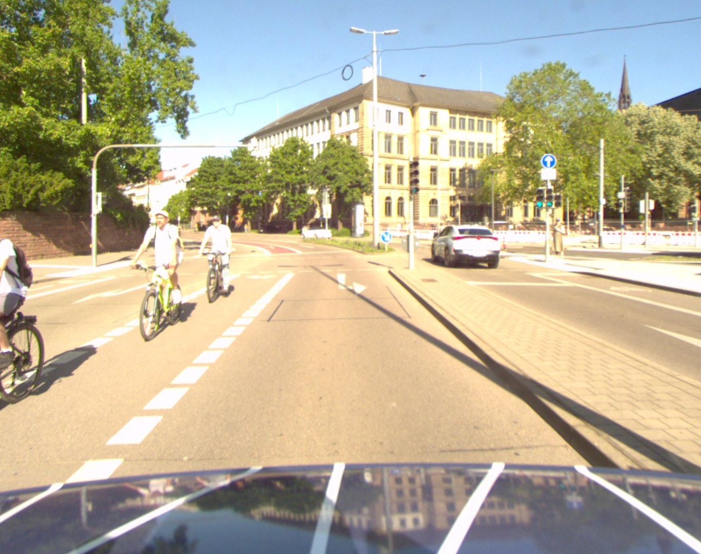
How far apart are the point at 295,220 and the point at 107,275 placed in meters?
53.3

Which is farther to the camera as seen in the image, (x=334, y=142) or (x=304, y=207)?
(x=304, y=207)

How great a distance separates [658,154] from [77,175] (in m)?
62.8

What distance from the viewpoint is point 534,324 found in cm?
727

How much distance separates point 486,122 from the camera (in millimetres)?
73002

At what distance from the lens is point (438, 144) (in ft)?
227

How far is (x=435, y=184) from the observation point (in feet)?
230

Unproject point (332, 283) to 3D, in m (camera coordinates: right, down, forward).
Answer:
(-0.55, 0.16, 13.54)

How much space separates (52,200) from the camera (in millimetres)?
20912

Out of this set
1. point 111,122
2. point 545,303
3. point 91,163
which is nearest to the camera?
point 545,303

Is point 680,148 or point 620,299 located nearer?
point 620,299

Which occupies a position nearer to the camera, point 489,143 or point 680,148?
point 680,148

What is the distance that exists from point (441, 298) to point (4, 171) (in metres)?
19.8

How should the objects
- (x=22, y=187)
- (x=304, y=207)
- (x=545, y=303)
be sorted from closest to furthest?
1. (x=545, y=303)
2. (x=22, y=187)
3. (x=304, y=207)

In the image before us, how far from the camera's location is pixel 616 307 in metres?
9.70

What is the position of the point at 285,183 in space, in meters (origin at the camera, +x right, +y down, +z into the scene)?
(-9.42, -13.43, 65.94)

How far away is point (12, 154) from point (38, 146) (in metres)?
3.99

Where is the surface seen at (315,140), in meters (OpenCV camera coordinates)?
(-5.75, -22.28, 74.45)

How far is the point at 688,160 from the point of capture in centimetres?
5396

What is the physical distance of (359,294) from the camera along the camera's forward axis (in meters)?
11.5

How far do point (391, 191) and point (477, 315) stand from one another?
199 ft

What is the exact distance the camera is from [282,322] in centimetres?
841

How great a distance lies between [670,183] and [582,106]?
46.0ft
